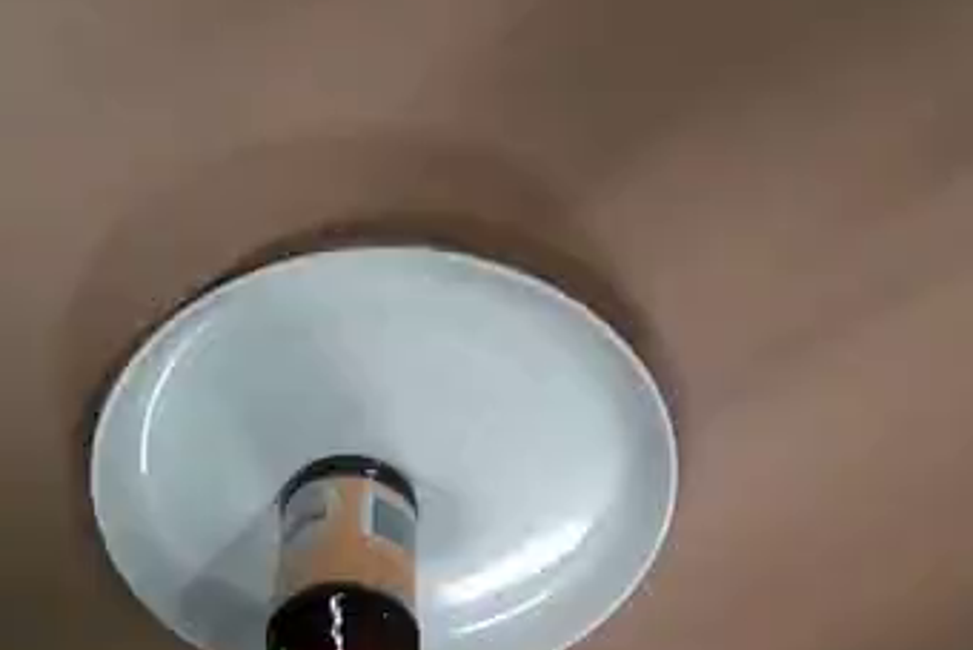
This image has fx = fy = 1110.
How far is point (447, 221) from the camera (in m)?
0.317
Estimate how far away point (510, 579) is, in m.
0.406
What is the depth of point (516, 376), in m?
0.349
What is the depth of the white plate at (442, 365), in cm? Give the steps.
True span: about 18.3 cm
Edge pixels: (93, 471), (673, 471)
Span in pixels = 673 - 93 = 580 px
Distance from the camera = focal length * true span / span in pixels = 1110 * 18.3 / 580 = 35.0 cm
